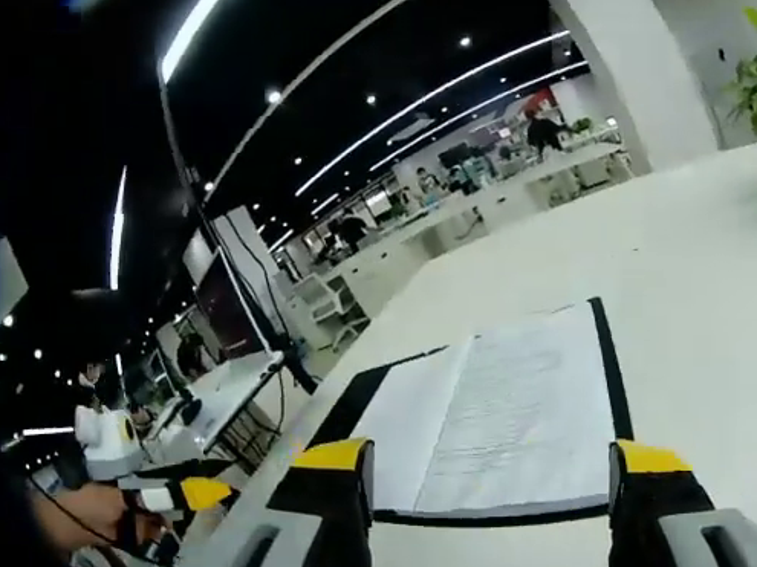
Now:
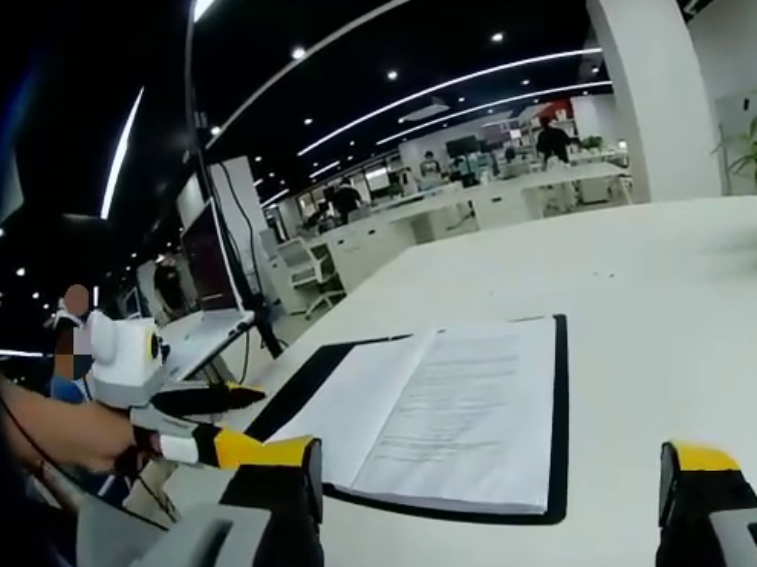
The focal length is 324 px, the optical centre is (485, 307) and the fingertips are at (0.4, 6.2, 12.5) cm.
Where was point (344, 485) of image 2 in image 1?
[406, 508]
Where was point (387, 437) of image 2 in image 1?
[444, 452]
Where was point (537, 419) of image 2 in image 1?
[594, 407]
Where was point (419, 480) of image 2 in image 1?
[485, 490]
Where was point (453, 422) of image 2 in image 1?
[510, 425]
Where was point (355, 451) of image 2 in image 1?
[412, 472]
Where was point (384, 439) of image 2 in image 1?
[441, 454]
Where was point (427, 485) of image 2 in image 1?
[494, 493]
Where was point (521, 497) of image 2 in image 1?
[595, 488]
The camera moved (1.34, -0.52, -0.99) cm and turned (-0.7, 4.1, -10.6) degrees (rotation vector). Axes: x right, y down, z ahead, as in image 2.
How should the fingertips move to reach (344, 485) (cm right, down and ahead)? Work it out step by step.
Match in image 1: (406, 508)
Lens distortion: too large to triangulate
Estimated depth ≈ 26.6 cm
Right of the camera ≈ -14.1 cm
Down from the camera ≈ 17.9 cm
Offset = (right, down, depth) - fingertips = (-14.1, 17.9, 26.6) - (0.4, 6.2, 12.5) = (-14.5, 11.7, 14.1) cm
Between the fingers? no
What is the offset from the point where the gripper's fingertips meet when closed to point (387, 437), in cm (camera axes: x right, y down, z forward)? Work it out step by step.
Match in image 1: (444, 452)
Lens distortion: too large to triangulate
Estimated depth ≈ 31.9 cm
Right of the camera ≈ -10.6 cm
Down from the camera ≈ 14.2 cm
Offset = (right, down, depth) - fingertips = (-10.6, 14.2, 31.9) - (0.4, 6.2, 12.5) = (-11.0, 8.0, 19.4) cm
Between the fingers? no
